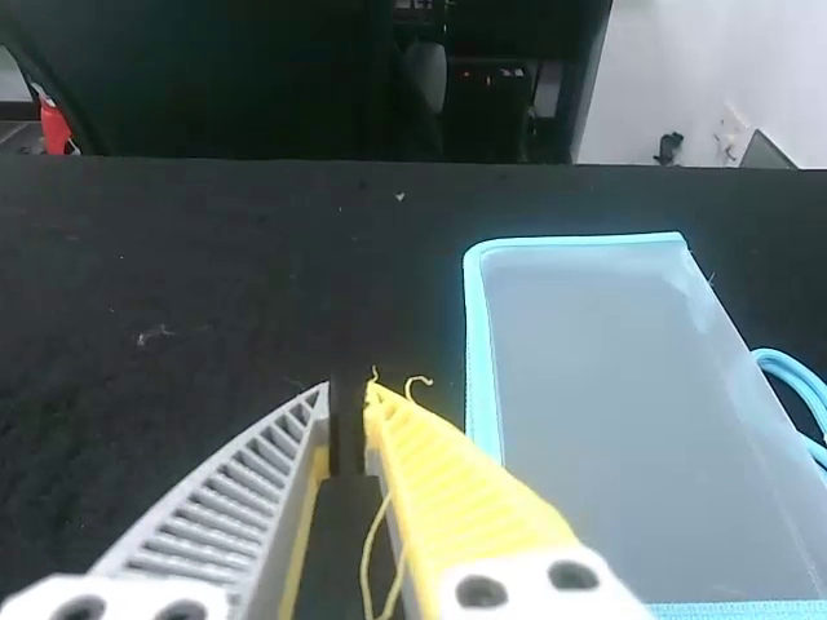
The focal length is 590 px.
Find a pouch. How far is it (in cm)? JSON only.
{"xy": [619, 402], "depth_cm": 25.4}
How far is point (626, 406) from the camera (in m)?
0.25
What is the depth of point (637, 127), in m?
1.73
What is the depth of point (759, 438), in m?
0.25
